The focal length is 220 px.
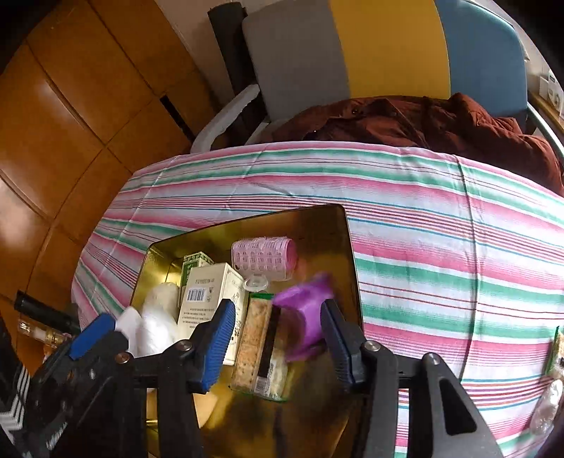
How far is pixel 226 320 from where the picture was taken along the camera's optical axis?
3.85 inches

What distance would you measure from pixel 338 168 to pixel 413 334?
0.238m

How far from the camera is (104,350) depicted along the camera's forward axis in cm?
9.6

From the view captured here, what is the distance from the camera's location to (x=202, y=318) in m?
0.188

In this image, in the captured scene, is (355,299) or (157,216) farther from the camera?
(157,216)

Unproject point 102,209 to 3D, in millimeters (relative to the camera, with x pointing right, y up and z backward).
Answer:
(-752, 161, -700)

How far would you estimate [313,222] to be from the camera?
227 mm

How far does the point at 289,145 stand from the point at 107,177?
83.5cm

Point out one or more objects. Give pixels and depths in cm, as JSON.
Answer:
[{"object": "striped cloth", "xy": [441, 228], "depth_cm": 19.7}, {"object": "brown jacket", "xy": [423, 119], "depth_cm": 43.6}, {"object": "cracker packet", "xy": [261, 345], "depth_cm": 18.7}]

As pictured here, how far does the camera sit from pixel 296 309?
0.584 ft

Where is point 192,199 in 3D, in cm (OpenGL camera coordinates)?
(-16.3, 9.2, -39.3)

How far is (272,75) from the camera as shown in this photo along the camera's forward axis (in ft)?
2.223

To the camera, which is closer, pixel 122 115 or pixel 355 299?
pixel 355 299

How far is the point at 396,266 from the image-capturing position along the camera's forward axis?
20.0 cm

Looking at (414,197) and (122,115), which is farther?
(122,115)

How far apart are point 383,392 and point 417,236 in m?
0.207

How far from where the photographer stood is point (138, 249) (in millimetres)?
391

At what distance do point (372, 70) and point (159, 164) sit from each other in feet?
2.567
